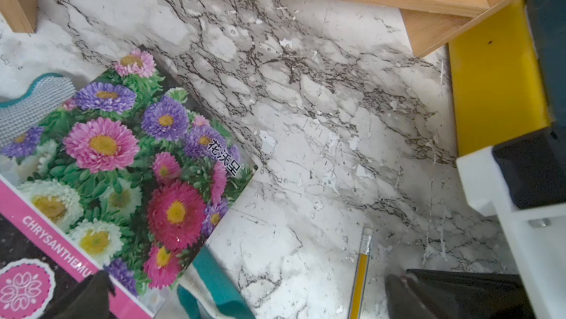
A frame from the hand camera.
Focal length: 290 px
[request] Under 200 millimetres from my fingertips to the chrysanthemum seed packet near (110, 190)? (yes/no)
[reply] yes
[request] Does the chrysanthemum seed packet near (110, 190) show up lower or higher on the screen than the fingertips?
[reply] higher
